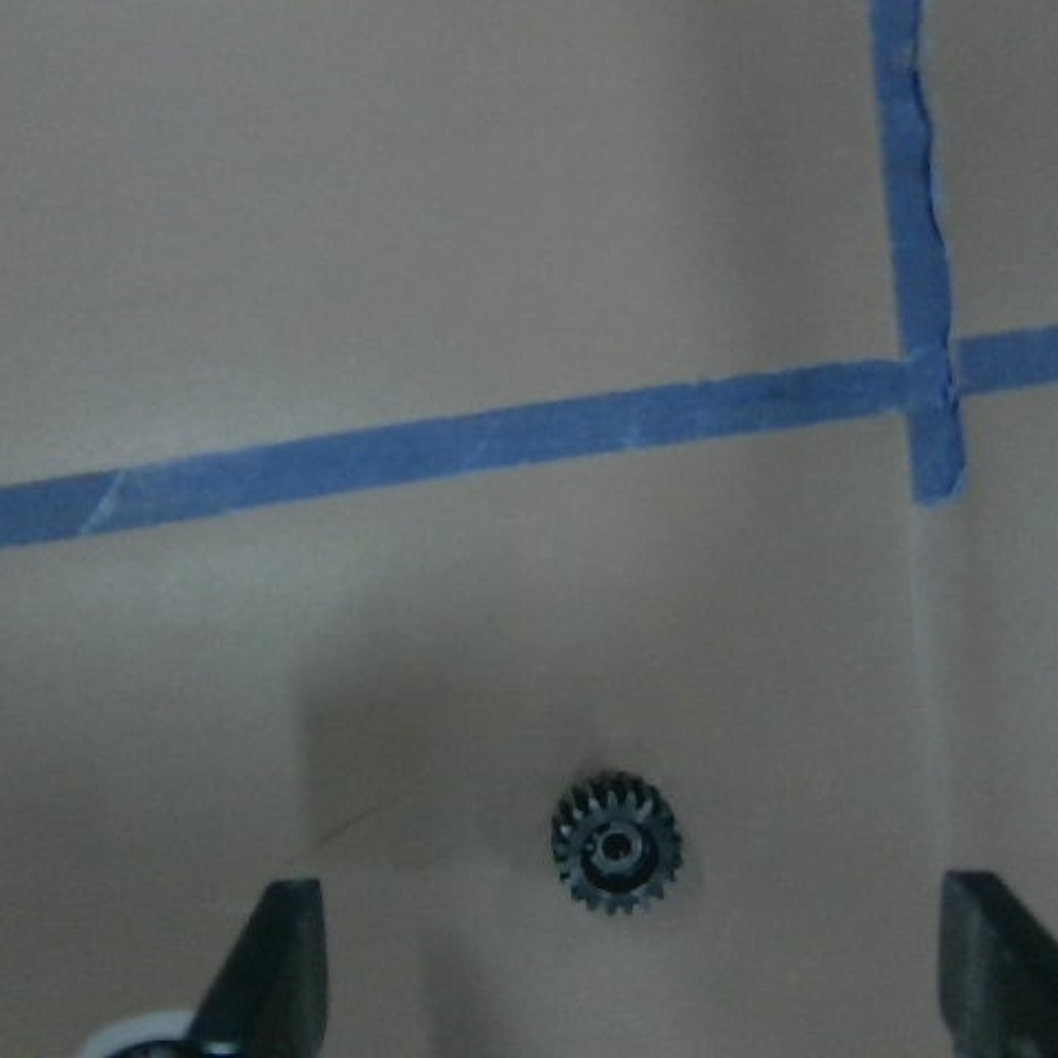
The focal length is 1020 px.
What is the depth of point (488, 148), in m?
0.166
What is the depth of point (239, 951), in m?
0.124
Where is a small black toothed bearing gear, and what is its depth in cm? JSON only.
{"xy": [616, 838], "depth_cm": 17.8}
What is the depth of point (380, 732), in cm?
17.7
